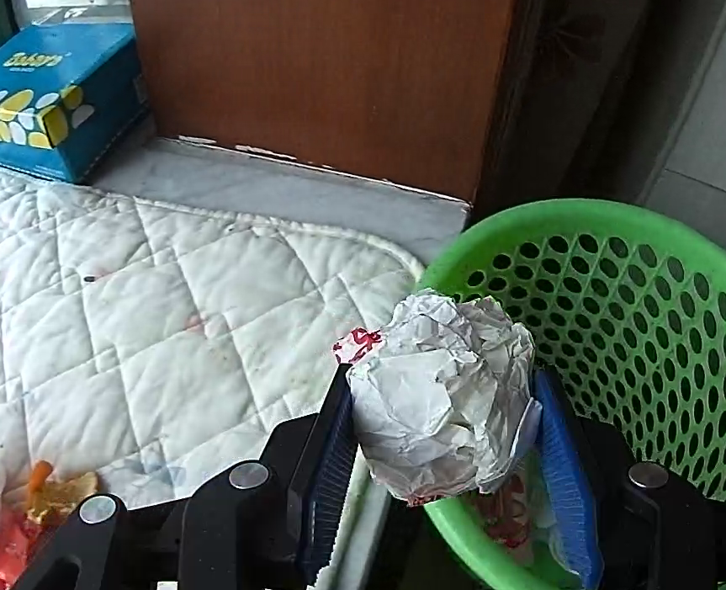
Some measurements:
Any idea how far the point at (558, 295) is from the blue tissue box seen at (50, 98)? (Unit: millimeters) I get 443 millimeters.
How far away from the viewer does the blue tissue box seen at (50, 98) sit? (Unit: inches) I'd estimate 14.0 inches.
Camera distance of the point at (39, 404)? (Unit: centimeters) It's roughly 29.0 centimeters from the lens.
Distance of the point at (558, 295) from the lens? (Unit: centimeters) It's about 36.9 centimeters away.
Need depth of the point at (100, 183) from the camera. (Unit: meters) 0.416 meters.
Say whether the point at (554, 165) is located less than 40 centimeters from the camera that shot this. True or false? False.
